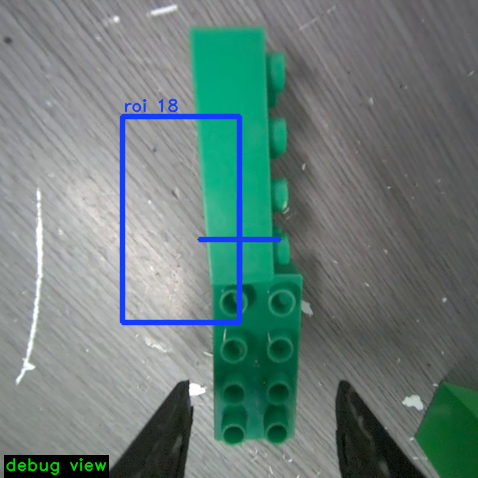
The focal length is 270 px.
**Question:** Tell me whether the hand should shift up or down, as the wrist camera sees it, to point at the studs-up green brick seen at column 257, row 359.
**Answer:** up

